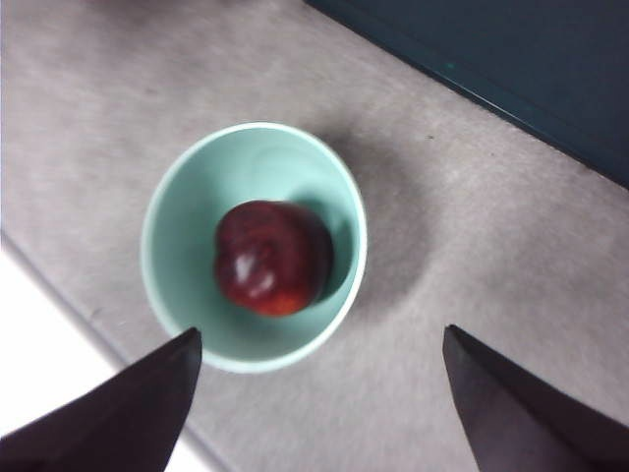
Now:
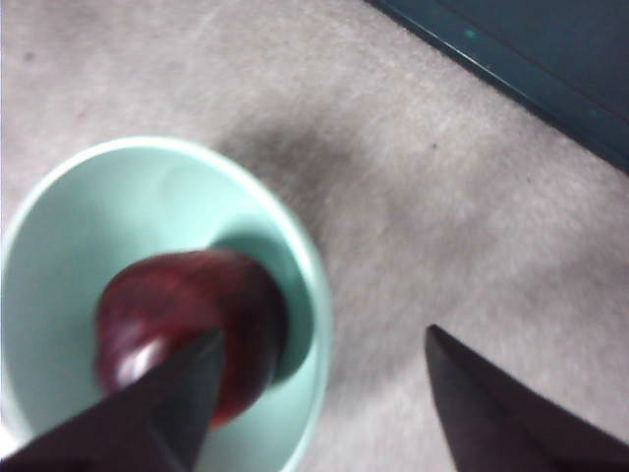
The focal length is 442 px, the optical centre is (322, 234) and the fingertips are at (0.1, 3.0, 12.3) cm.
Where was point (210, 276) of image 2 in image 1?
[290, 212]
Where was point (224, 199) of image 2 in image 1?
[295, 171]
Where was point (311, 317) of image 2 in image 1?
[351, 250]
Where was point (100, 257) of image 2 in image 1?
[209, 209]
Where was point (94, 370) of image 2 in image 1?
[216, 264]
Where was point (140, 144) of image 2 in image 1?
[251, 126]
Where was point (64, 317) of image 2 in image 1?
[185, 246]
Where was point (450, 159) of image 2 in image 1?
[441, 144]
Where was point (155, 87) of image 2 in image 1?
[241, 108]
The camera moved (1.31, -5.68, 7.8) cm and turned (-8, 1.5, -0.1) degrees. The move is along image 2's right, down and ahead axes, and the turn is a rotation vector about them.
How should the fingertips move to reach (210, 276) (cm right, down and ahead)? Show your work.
Same point in image 1: (290, 212)
Lens distortion: small
Corrected for the turn = (290, 212) rotated by (8, -1.5, 0.1) degrees = (278, 149)
Disparity in y = 149 - 276 = -127 px
Pixels from centre = 149 - 234 = -85 px
Depth = (focal length × move down - pixels from centre × move ahead) / disparity = (442 × (-5.68) - (-85) × 7.8) / (-127) = (-2510.56 - (-663)) / (-127) = -1847.56 / (-127) = 14.5 cm
Right of the camera = (x - centre x) × depth / focal length = (210 - 322) × 14.5 / 442 = -3.7 cm
Down from the camera = (y - centre y) × depth / focal length = (276 - 234) × 14.5 / 442 = 1.4 cm
Offset = (right, down, depth) - fingertips = (-3.7, 1.4, 14.5) - (0.1, 3.0, 12.3) = (-3.8, -1.6, 2.2) cm
Would the fingertips close on that exact spot? no
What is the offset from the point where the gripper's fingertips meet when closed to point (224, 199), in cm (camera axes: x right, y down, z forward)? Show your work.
Same point in image 1: (295, 171)
Lens distortion: small
Corrected for the turn = (295, 171) rotated by (8, -1.5, 0.1) degrees = (283, 106)
Disparity in y = 106 - 199 = -93 px
Pixels from centre = 106 - 234 = -128 px
Depth = (focal length × move down - pixels from centre × move ahead) / disparity = (442 × (-5.68) - (-128) × 7.8) / (-93) = (-2510.56 - (-998.4)) / (-93) = -1512.16 / (-93) = 16.3 cm
Right of the camera = (x - centre x) × depth / focal length = (224 - 322) × 16.3 / 442 = -3.6 cm
Down from the camera = (y - centre y) × depth / focal length = (199 - 234) × 16.3 / 442 = -1.3 cm
Offset = (right, down, depth) - fingertips = (-3.6, -1.3, 16.3) - (0.1, 3.0, 12.3) = (-3.7, -4.3, 4.0) cm
Would the fingertips close on that exact spot? no
